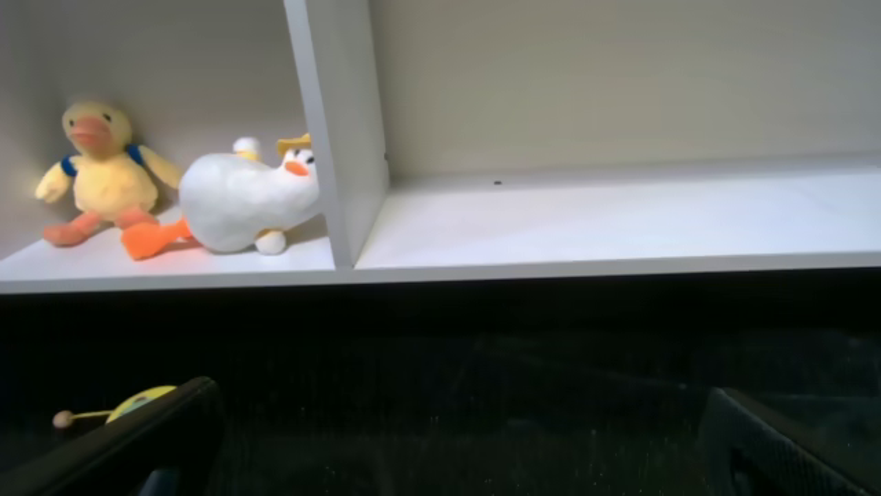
Identify whether the end effector should move up or down in the wrist image to point at the white divider at pixel (x=332, y=36).
=> Shift up.
Please say distance from gripper finger tip until the yellow plush duck at pixel (x=114, y=188). (Unit: centimeters)
=> Roughly 43.7 cm.
How far left or right should I steer the arm to line up with the white divider at pixel (x=332, y=36) in centimeters?
=> Close to 7.4 cm left.
How far are the tips of the gripper jaws from the white plush duck at pixel (x=249, y=200) in centimeters?
=> The fingertips are 27.7 cm from the white plush duck at pixel (x=249, y=200).
I need the approach-axis distance from the fingertips to the white divider at pixel (x=332, y=36). (Unit: centimeters)
=> About 25.1 cm.
